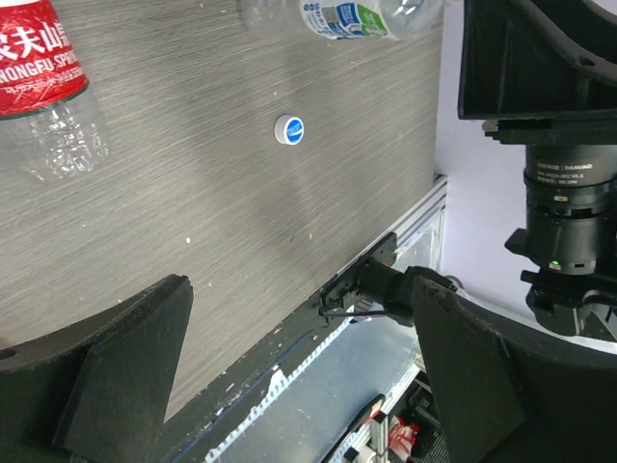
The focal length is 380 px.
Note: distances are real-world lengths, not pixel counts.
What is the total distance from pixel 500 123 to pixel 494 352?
20.5 centimetres

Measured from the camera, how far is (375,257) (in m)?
0.65

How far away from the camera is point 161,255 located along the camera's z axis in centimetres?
35.0

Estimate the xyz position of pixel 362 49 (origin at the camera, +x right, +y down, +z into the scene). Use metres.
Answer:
(0.067, -0.230, 0.471)

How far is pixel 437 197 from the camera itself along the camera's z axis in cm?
79.0

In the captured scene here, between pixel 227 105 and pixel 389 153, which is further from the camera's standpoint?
pixel 389 153

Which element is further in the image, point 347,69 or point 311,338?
point 311,338

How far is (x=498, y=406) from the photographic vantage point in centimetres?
8.2

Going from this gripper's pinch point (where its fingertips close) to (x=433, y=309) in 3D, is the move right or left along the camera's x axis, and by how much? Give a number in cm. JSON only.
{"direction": "right", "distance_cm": 4.3}

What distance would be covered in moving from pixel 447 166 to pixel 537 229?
54.7 centimetres

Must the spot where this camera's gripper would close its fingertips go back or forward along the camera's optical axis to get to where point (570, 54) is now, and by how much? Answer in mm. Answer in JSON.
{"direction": "forward", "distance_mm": 42}

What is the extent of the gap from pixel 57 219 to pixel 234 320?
0.756 feet

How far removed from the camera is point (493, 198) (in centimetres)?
75.5

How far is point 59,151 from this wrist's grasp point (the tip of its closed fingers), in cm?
16.6

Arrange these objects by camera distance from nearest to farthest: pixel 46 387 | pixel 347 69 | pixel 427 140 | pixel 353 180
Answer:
pixel 46 387 < pixel 347 69 < pixel 353 180 < pixel 427 140

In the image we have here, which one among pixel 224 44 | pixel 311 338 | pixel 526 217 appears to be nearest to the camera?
pixel 526 217

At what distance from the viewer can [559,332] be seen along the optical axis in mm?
304

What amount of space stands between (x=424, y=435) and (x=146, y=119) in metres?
4.25

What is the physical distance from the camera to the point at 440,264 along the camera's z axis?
0.93 meters

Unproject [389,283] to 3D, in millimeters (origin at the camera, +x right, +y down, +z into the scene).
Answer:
(124, 76, 584)

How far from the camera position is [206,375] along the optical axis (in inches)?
17.45

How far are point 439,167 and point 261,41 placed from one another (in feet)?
1.80

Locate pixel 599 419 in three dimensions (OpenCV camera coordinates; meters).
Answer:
(0.044, 0.028, 0.057)

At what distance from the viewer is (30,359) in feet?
0.22

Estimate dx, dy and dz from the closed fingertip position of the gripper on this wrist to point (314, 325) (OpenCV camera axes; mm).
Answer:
(12, 124, 436)

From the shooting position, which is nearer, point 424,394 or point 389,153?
point 389,153

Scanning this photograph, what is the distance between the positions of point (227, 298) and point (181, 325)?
30.0 cm
